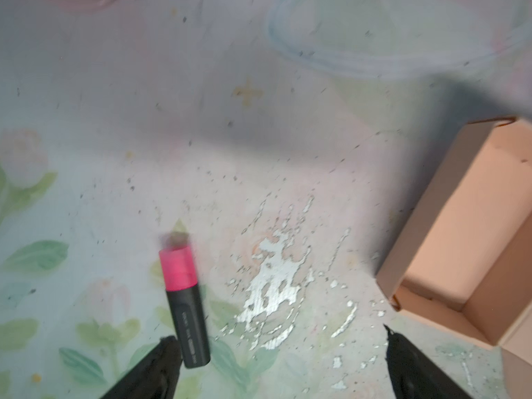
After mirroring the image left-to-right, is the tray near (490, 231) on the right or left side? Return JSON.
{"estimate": "left"}

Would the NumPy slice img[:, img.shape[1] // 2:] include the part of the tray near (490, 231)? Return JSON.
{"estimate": "yes"}

